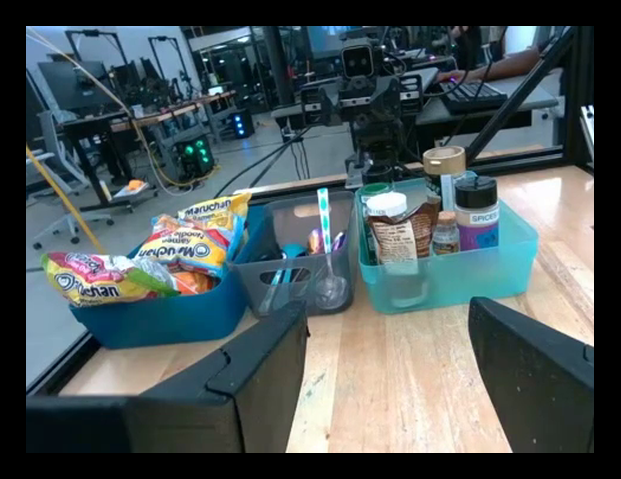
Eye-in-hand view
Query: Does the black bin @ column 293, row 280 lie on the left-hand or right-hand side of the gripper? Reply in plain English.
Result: Left, no doubt.
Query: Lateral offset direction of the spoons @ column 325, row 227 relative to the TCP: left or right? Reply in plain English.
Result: Left, I think.
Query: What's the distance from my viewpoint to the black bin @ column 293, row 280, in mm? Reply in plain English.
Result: The black bin @ column 293, row 280 sits about 432 mm away.
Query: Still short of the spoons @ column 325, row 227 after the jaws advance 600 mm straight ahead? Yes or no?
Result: no
